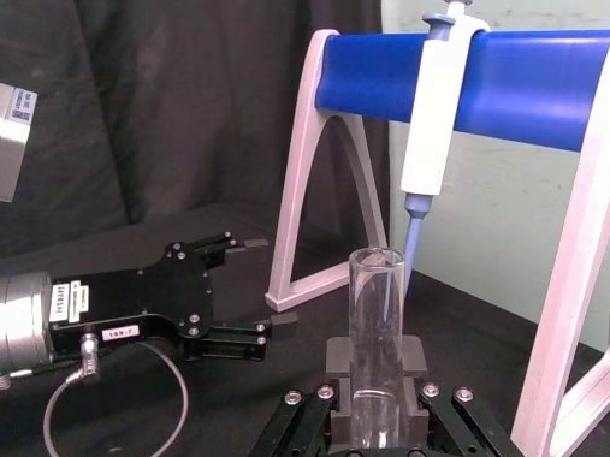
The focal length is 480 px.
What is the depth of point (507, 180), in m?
0.796
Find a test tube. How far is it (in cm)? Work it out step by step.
Location: (377, 268)
Edges: (351, 348), (401, 348)
Apparent span = 401 - 351 = 50 px
True span ~ 1.5 cm
Depth = focal length * true span / apparent span = 480 * 1.5 / 50 = 14.4 cm
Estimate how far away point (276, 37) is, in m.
0.755
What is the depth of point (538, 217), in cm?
77.2
